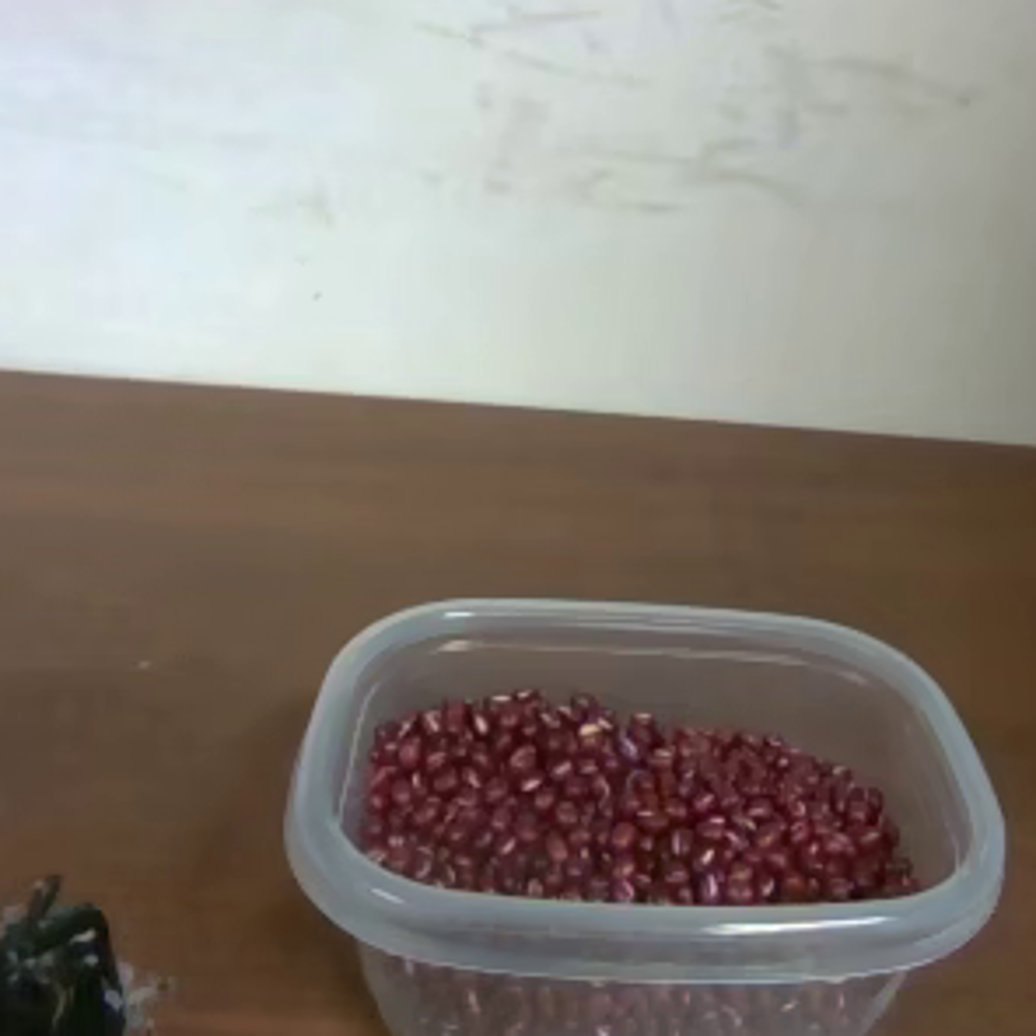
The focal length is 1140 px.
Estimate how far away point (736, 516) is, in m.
0.538
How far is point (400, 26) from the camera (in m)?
0.521
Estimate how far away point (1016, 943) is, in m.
0.329
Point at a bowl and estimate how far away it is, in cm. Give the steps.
Location: (530, 988)
Opposite edges: (288, 841), (1002, 841)
Span in pixels = 1002 - 288 = 714 px
Actual span ≈ 15.4 cm
Distance from the camera = focal length · actual span / span in pixels = 1140 · 15.4 / 714 = 24.6 cm
